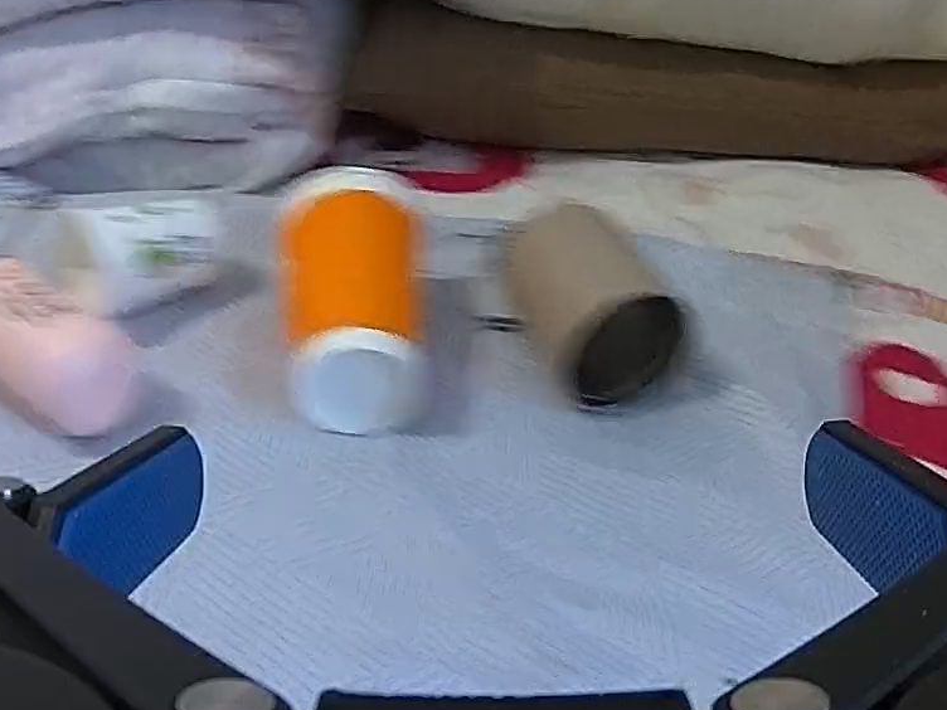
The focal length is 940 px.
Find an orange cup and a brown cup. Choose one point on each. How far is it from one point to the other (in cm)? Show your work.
Orange cup: pixel (349, 311), depth ≈ 44.3 cm
Brown cup: pixel (592, 317), depth ≈ 44.4 cm
Offset in the image plane ≈ 11.5 cm
Depth offset = 44.4 - 44.3 = 0.1 cm
Straight-line distance = √(offset in the image plane² + depth offset²) = √(11.5² + 0.1²) = 11.5 cm
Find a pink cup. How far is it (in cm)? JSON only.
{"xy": [44, 349], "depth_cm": 39.8}
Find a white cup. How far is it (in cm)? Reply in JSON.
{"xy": [151, 242], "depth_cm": 48.7}
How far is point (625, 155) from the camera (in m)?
0.79
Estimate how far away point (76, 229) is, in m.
0.48
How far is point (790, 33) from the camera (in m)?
0.74
